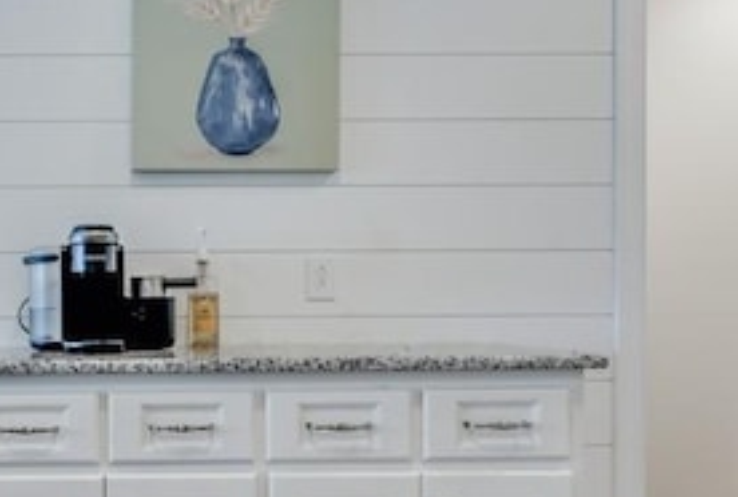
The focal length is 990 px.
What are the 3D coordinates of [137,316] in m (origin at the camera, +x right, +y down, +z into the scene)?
(-0.54, 0.16, 2.24)

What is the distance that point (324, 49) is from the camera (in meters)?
2.63

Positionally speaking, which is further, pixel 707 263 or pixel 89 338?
pixel 707 263

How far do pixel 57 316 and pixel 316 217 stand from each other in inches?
28.5

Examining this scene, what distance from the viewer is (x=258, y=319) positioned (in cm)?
258

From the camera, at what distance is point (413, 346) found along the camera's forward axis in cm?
250

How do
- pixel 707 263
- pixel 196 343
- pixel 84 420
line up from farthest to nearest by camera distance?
pixel 707 263 > pixel 196 343 > pixel 84 420

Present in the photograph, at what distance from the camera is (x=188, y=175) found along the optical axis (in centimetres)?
258

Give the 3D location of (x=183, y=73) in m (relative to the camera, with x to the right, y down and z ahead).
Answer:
(-0.49, -0.45, 2.58)

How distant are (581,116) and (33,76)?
4.71 feet

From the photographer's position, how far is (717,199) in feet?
12.6

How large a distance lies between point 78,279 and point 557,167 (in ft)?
4.20

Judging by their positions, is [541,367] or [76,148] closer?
[541,367]

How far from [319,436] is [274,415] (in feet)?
0.34

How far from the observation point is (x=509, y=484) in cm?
205

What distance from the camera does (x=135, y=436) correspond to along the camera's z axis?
1.98 m

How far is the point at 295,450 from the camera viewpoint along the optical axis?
2.02m

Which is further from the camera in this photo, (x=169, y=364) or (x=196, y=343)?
(x=196, y=343)

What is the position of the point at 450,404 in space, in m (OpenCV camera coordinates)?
(0.17, 0.33, 2.07)

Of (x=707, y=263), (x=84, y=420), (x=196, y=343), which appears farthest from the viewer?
(x=707, y=263)

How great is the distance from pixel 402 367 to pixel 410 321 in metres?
0.59

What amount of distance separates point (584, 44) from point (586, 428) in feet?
3.32

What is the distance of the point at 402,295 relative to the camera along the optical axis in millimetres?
2630
